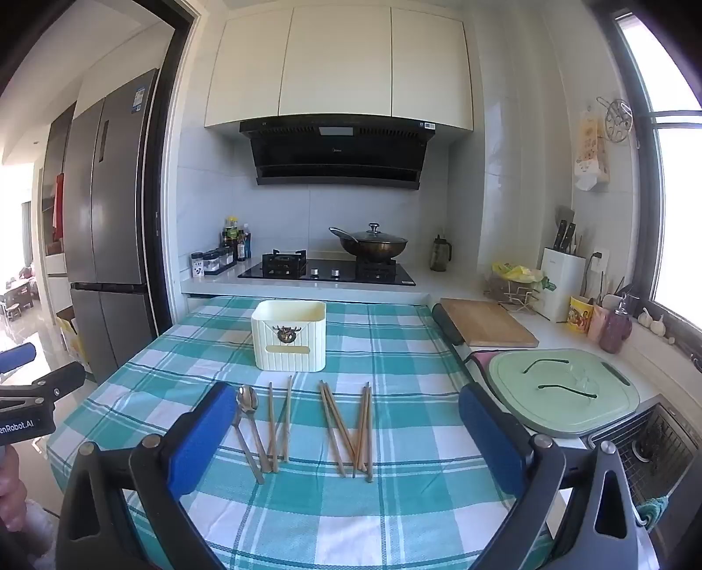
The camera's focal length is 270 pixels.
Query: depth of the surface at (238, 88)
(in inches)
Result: 35.2 in.
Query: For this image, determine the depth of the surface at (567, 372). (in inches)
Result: 16.9 in.
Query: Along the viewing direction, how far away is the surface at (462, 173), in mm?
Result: 1137 mm.
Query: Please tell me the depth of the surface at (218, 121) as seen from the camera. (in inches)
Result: 37.3 in.
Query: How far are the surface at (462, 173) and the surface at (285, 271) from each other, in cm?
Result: 99.2 cm.
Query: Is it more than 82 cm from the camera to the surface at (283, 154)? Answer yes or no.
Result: Yes.
